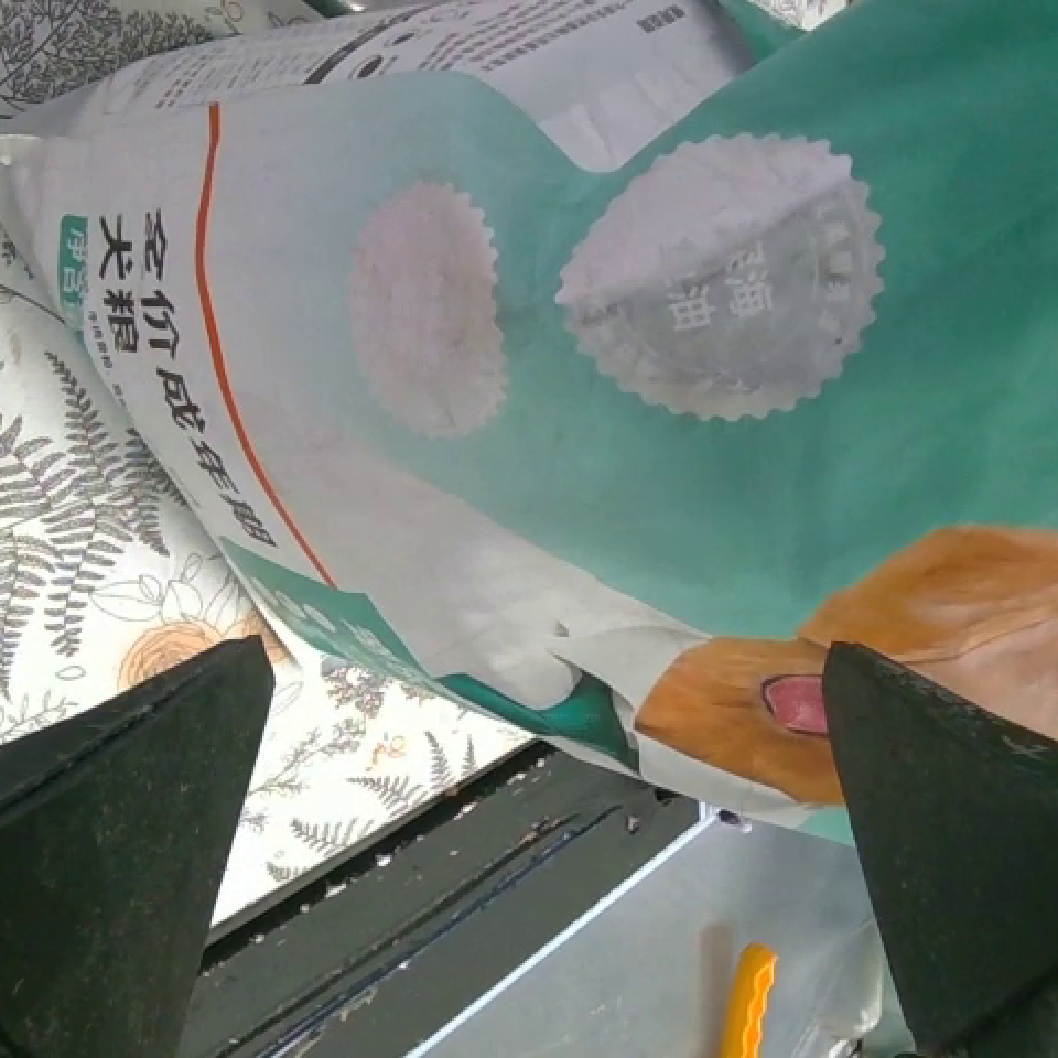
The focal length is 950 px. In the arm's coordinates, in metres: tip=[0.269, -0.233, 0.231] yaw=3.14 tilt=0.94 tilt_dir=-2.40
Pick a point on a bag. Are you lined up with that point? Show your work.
Bag: pixel (664, 364)
Where the gripper would land, going straight down: (54, 455)
Error right in the picture: about 0.010 m
Error up in the picture: about 0.046 m
Picture right, in the arm's axes = (cos(yaw), sin(yaw)) = (cos(3.14), sin(3.14)) = (-1.000, 0.002)
Picture up, in the arm's axes = (-sin(yaw), cos(yaw)) = (-0.002, -1.000)
Move = error right * picture right + error up * picture up = 0.010 * (-1.000, 0.002) + 0.046 * (-0.002, -1.000) = (-0.010, -0.046) m
Goal = tip + move = (0.269, -0.233) + (-0.010, -0.046) = (0.259, -0.279) m
Length of the move = sqrt((-0.010)^2 + (-0.046)^2) = 0.047 m
Lined up (within 0.02 m)? 0.047 >= 0.02, so no
